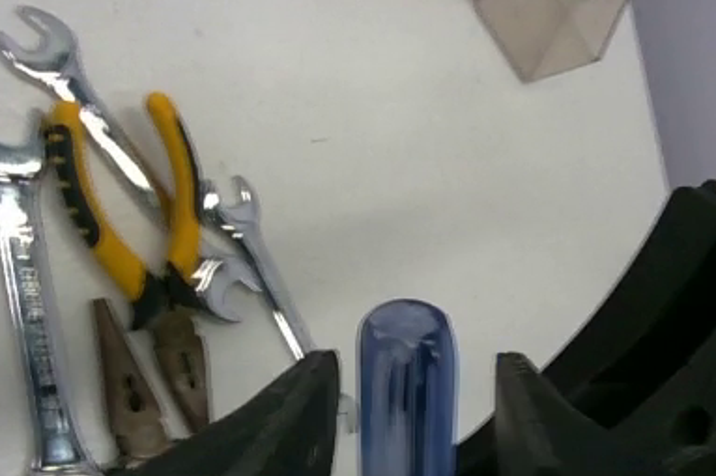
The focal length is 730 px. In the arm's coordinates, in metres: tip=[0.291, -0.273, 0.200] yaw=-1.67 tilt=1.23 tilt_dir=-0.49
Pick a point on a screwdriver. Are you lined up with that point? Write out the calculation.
Screwdriver: pixel (406, 336)
Going straight down, the gripper lands at: (413, 366)
Offset right in the picture ≈ -0.004 m
Offset up in the picture ≈ 0.006 m
Picture right, in the arm's axes = (cos(yaw), sin(yaw)) = (cos(-1.67), sin(-1.67)) = (-0.099, -0.995)
Picture up, in the arm's axes = (-sin(yaw), cos(yaw)) = (0.995, -0.099)
Move = offset right × picture right + offset up × picture up = -0.004 × (-0.099, -0.995) + 0.006 × (0.995, -0.099) = (0.006, 0.003) m
New position = tip + move = (0.291, -0.273) + (0.006, 0.003) = (0.297, -0.270) m
Distance to move = √(0.006² + 0.003²) = 0.007 m
Lined up (within 0.02 m)? 0.007 < 0.02, so yes
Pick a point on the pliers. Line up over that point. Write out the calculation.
Pliers: pixel (161, 299)
Going straight down, the gripper lands at: (413, 366)
Offset right in the picture ≈ 0.034 m, ignoring height (the point only appears left of the landing spot because of the viewpoint)
Offset up in the picture ≈ 0.039 m
Picture right, in the arm's axes = (cos(yaw), sin(yaw)) = (cos(-1.67), sin(-1.67)) = (-0.099, -0.995)
Picture up, in the arm's axes = (-sin(yaw), cos(yaw)) = (0.995, -0.099)
Move = offset right × picture right + offset up × picture up = 0.034 × (-0.099, -0.995) + 0.039 × (0.995, -0.099) = (0.035, -0.038) m
New position = tip + move = (0.291, -0.273) + (0.035, -0.038) = (0.326, -0.311) m
Distance to move = √(0.035² + (-0.038)²) = 0.052 m
Lined up to begin with (within 0.02 m)? 0.052 ≥ 0.02, so no
